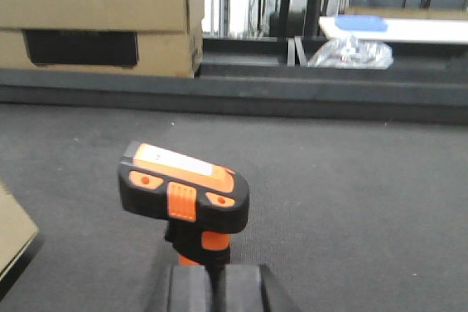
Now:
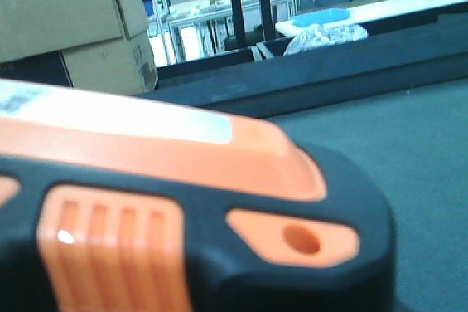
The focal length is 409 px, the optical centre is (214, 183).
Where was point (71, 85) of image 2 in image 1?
[138, 59]
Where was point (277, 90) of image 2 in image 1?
[289, 99]
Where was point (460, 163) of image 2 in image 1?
[386, 184]
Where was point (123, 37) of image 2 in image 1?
[184, 32]
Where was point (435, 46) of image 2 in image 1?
[413, 95]
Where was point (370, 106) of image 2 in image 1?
[353, 128]
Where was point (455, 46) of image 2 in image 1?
[428, 98]
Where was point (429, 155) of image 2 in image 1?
[371, 175]
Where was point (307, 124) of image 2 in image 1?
[304, 130]
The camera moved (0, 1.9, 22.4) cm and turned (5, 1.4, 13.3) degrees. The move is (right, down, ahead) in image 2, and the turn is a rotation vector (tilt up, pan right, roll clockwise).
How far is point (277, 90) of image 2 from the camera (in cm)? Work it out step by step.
In image 1: (289, 99)
Lens distortion: small
Corrected for the turn = (289, 99) rotated by (-5, -1.4, -13.3) degrees = (261, 122)
Disparity in y = 122 - 90 = 32 px
Pixels from centre = 122 - 183 = -61 px
Depth = (focal length * move down - pixels from centre * move ahead) / disparity = (409 * 1.9 - (-61) * 22.4) / 32 = (777.1 - (-1366.4)) / 32 = 2143.5 / 32 = 67.0 cm
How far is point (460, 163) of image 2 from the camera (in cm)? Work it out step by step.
In image 1: (386, 184)
Lens distortion: small
Corrected for the turn = (386, 184) rotated by (-5, -1.4, -13.3) degrees = (374, 181)
Disparity in x = 374 - 460 = -86 px
Pixels from centre = 374 - 214 = 160 px
Depth = (focal length * move right - pixels from centre * move ahead) / disparity = (409 * 0 - 160 * 22.4) / (-86) = (0 - 3584) / (-86) = -3584 / (-86) = 41.7 cm
